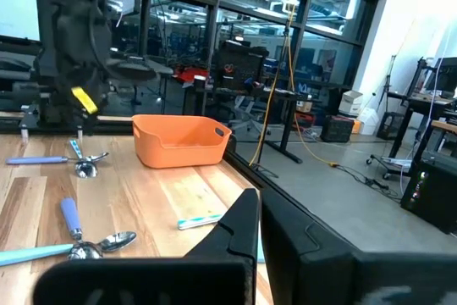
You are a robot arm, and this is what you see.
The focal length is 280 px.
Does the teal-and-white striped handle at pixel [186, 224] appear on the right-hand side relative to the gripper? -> no
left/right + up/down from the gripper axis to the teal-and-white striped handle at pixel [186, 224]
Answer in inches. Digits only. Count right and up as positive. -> -3.1, -7.0
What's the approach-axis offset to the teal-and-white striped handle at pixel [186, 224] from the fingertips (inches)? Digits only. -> 9.3
